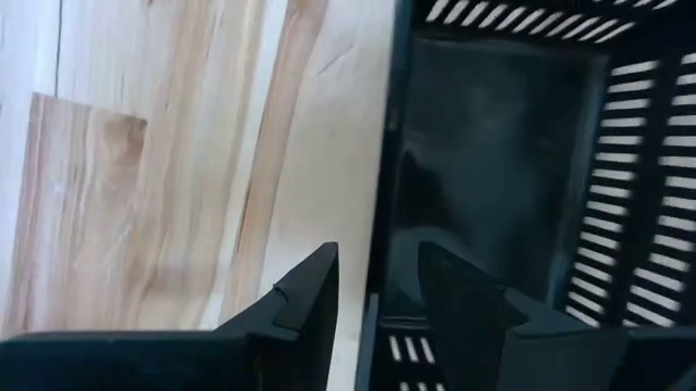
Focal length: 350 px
camera depth of the point at (552, 98): 15 centimetres
camera depth of the point at (285, 54): 14 centimetres
camera depth of the point at (132, 259): 15 centimetres
